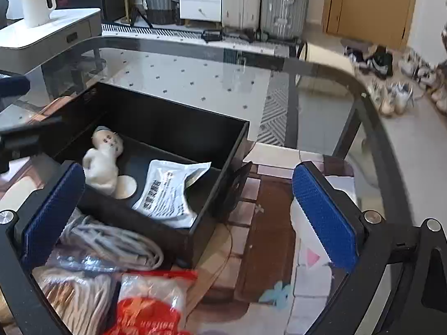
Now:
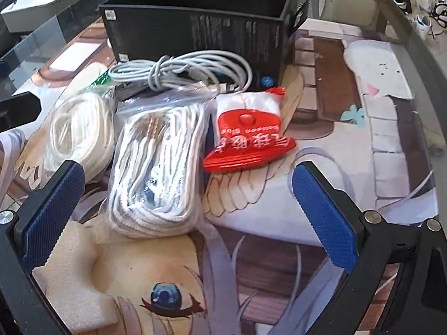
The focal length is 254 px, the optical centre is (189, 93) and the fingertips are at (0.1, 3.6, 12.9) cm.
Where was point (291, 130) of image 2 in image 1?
[200, 311]
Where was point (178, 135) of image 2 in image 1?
[80, 310]
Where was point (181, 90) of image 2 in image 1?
[92, 255]
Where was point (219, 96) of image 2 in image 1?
[124, 276]
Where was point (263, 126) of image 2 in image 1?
[159, 321]
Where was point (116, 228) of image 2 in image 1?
out of view
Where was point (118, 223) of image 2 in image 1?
out of view
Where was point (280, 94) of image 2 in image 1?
[191, 279]
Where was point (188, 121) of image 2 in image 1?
[91, 298]
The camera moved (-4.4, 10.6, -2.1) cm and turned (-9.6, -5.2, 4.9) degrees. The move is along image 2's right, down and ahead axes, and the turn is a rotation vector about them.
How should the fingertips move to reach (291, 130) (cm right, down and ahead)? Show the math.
In image 1: (200, 311)
Lens distortion: too large to triangulate
Depth ≈ 18.0 cm
Right of the camera ≈ 7.7 cm
Down from the camera ≈ 2.8 cm
From the fingertips = (right, down, depth) - fingertips = (7.7, 2.8, 18.0) - (0.1, 3.6, 12.9) = (7.6, -0.8, 5.1) cm
Between the fingers? no
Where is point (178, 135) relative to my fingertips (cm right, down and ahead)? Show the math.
In image 1: (80, 310)
Lens distortion: too large to triangulate
Depth ≈ 16.2 cm
Right of the camera = (x - centre x) × depth / focal length = (178 - 189) × 16.2 / 254 = -0.7 cm
Down from the camera = (y - centre y) × depth / focal length = (135 - 93) × 16.2 / 254 = 2.7 cm
From the fingertips = (right, down, depth) - fingertips = (-0.7, 2.7, 16.2) - (0.1, 3.6, 12.9) = (-0.8, -0.9, 3.3) cm
Between the fingers? no
